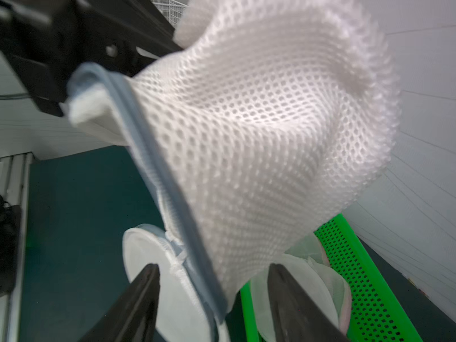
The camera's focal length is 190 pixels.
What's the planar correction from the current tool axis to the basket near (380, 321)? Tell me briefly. That's 0.298m to the right and 0.295m down.
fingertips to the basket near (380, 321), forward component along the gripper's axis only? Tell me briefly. 0.130m or so.
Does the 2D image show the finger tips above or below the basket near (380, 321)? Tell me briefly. The finger tips appear above the basket near (380, 321) in the 2D image.
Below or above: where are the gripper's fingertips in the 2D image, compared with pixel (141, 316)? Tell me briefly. The gripper's fingertips appear above pixel (141, 316) in the 2D image.
